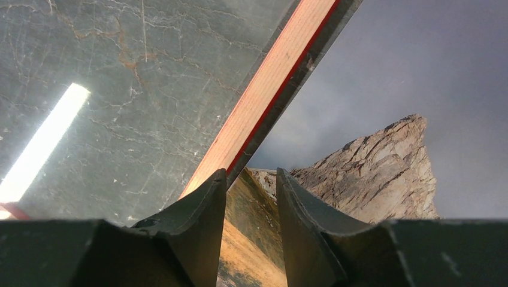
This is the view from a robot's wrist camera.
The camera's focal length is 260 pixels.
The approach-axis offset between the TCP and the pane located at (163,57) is 8 cm.
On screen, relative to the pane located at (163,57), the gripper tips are lower.
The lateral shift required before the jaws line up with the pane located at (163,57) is 6 cm to the left.
